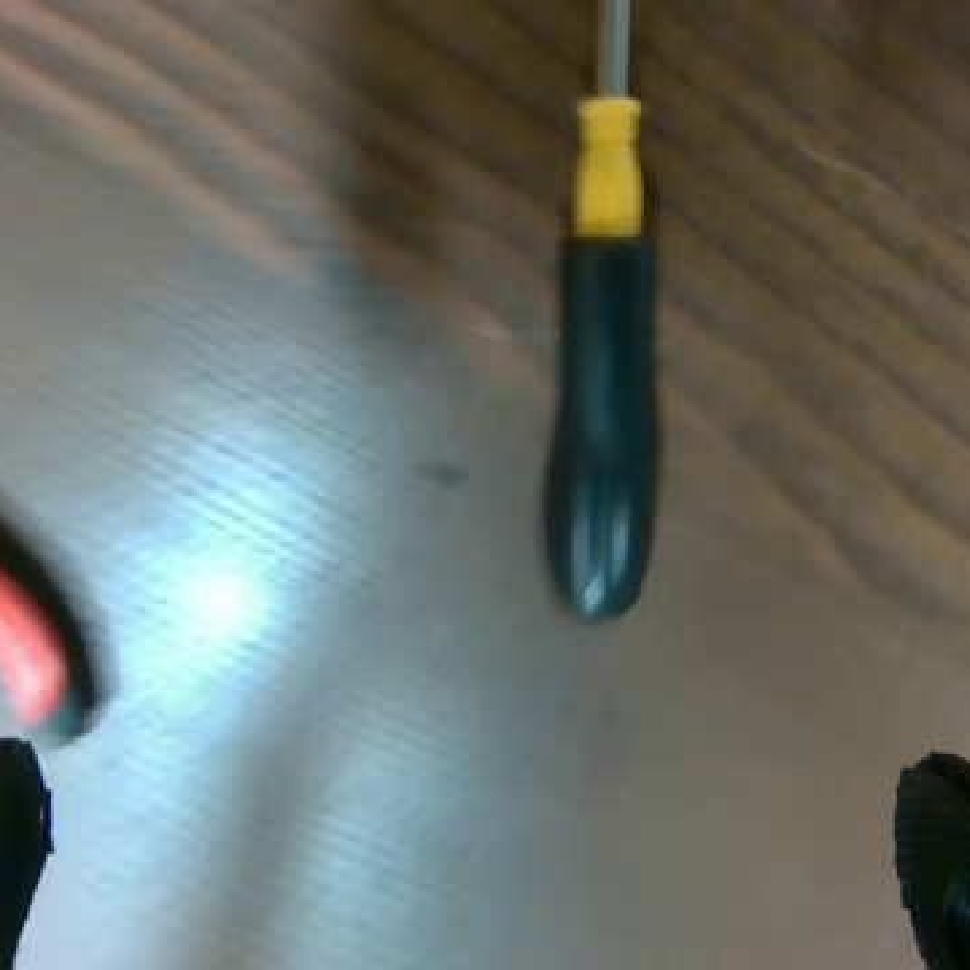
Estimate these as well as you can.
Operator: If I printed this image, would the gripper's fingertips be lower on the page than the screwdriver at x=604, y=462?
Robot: Yes.
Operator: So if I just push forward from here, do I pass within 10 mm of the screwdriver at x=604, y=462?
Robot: No
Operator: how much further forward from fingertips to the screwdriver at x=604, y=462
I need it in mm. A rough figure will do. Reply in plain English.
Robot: It's 86 mm.
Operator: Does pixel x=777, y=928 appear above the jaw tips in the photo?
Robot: No.
